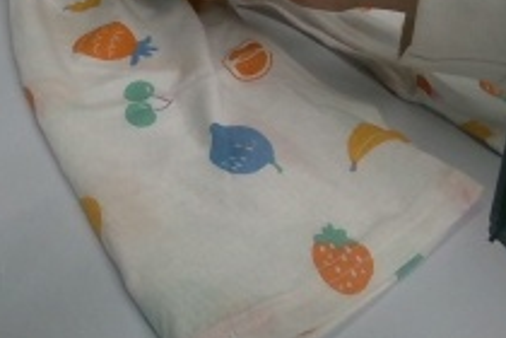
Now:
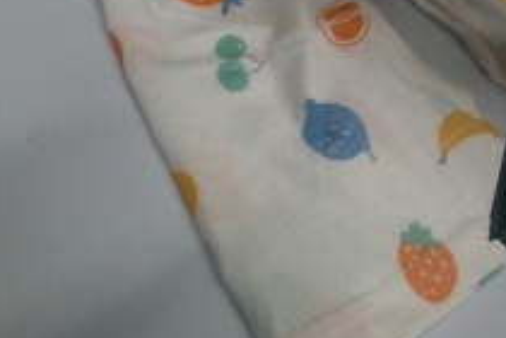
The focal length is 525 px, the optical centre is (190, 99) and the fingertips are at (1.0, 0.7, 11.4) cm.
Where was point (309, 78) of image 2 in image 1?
[213, 105]
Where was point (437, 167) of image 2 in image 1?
[348, 174]
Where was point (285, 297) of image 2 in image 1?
[190, 301]
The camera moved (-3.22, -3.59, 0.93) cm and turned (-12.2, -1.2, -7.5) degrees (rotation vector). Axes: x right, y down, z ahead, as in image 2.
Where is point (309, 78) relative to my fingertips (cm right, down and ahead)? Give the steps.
Match in image 1: (213, 105)
Lens distortion: small
Corrected for the turn = (213, 105) rotated by (12.2, 1.2, 7.5) degrees = (231, -4)
Disparity in y = -4 - 78 = -82 px
Pixels from centre = -4 - 99 = -103 px
Depth = (focal length * move down - pixels from centre * move ahead) / disparity = (525 * (-3.59) - (-103) * 0.93) / (-82) = (-1884.75 - (-95.79)) / (-82) = -1788.96 / (-82) = 21.8 cm
Right of the camera = (x - centre x) * depth / focal length = (309 - 190) * 21.8 / 525 = 4.9 cm
Down from the camera = (y - centre y) * depth / focal length = (78 - 99) * 21.8 / 525 = -0.9 cm
From the fingertips = (right, down, depth) - fingertips = (4.9, -0.9, 21.8) - (1.0, 0.7, 11.4) = (3.9, -1.6, 10.4) cm
Between the fingers? no
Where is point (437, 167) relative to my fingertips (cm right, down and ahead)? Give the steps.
Match in image 1: (348, 174)
Lens distortion: small
Corrected for the turn = (348, 174) rotated by (12.2, 1.2, 7.5) degrees = (354, 83)
Disparity in y = 83 - 167 = -84 px
Pixels from centre = 83 - 99 = -16 px
Depth = (focal length * move down - pixels from centre * move ahead) / disparity = (525 * (-3.59) - (-16) * 0.93) / (-84) = (-1884.75 - (-14.88)) / (-84) = -1869.87 / (-84) = 22.3 cm
Right of the camera = (x - centre x) * depth / focal length = (437 - 190) * 22.3 / 525 = 10.5 cm
Down from the camera = (y - centre y) * depth / focal length = (167 - 99) * 22.3 / 525 = 2.9 cm
From the fingertips = (right, down, depth) - fingertips = (10.5, 2.9, 22.3) - (1.0, 0.7, 11.4) = (9.5, 2.2, 10.9) cm
Between the fingers? no
